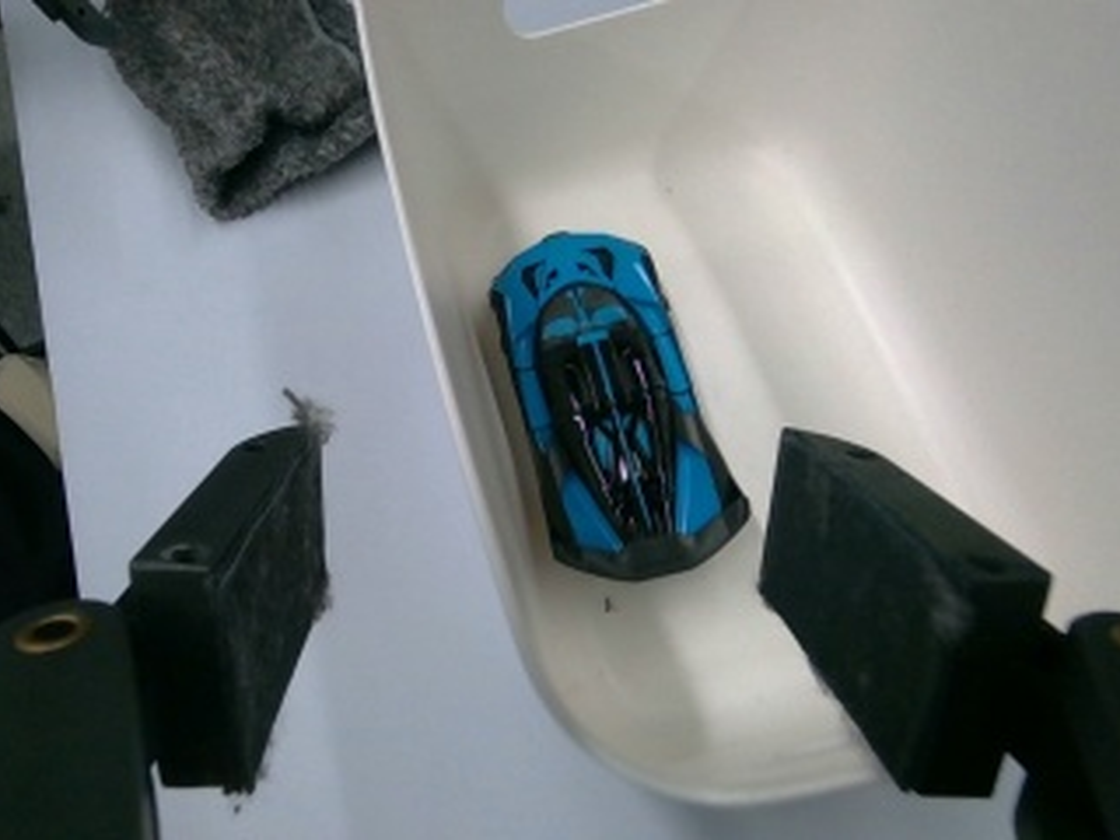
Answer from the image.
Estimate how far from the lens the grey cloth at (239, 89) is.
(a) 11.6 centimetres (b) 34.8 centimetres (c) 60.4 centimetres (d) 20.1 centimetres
(b) 34.8 centimetres
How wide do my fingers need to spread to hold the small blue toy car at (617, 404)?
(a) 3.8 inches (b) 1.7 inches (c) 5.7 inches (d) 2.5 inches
(d) 2.5 inches
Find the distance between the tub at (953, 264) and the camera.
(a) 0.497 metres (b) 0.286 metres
(b) 0.286 metres
